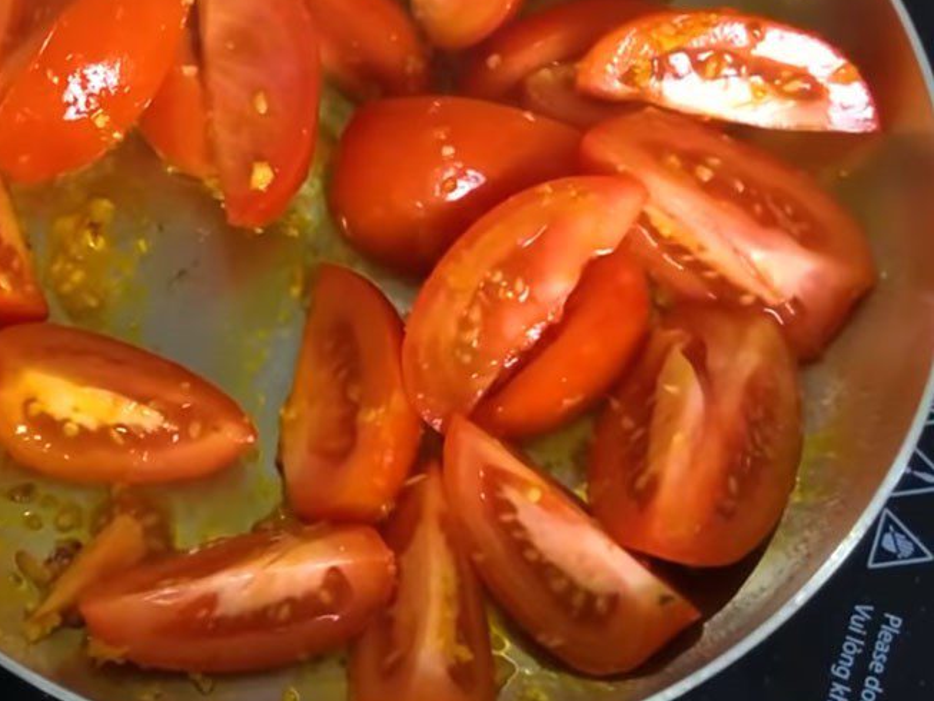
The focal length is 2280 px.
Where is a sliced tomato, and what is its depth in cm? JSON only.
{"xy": [243, 601], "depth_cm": 45.1}
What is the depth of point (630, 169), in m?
0.483
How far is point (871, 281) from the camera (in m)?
0.494
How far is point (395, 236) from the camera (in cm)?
49.7
